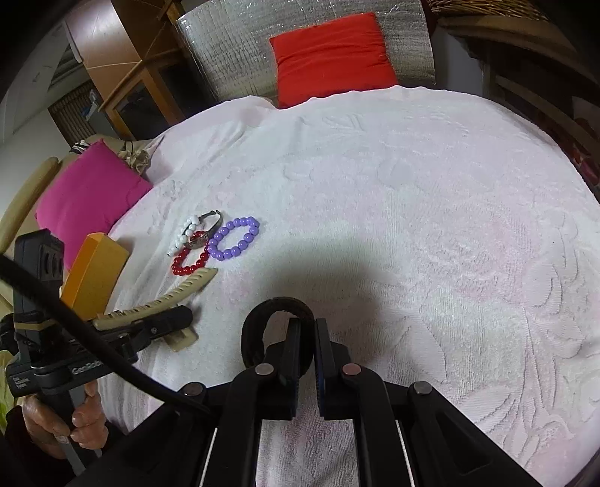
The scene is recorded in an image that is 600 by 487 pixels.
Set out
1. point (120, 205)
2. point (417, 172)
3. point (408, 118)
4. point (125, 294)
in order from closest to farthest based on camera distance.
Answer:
point (417, 172)
point (125, 294)
point (408, 118)
point (120, 205)

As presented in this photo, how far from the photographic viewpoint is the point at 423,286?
0.146 m

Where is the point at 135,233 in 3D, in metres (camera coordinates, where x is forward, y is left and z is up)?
(0.361, 0.329, 0.060)

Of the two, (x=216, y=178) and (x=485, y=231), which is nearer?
(x=485, y=231)

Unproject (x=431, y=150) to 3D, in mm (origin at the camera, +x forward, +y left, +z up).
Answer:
(228, -157, 140)

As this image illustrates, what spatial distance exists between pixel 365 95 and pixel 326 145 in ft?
0.983

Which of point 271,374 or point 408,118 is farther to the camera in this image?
point 408,118

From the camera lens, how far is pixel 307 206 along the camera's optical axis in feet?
0.743

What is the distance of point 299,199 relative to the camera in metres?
0.237

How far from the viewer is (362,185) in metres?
0.220

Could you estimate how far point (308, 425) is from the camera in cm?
11.8

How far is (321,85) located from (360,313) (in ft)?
2.334

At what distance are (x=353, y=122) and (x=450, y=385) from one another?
376 mm

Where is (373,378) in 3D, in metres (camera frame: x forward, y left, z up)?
(0.070, -0.024, -0.040)

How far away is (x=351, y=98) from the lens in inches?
16.93

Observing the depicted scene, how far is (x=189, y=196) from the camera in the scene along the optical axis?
0.347 meters

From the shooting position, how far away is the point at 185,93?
731 mm

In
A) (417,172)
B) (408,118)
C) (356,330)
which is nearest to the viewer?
(356,330)

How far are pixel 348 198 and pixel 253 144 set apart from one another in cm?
29.1

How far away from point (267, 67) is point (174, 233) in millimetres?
884

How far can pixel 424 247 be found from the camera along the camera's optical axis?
0.538 ft

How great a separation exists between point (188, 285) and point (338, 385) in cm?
17.9

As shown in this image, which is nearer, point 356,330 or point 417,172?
point 356,330
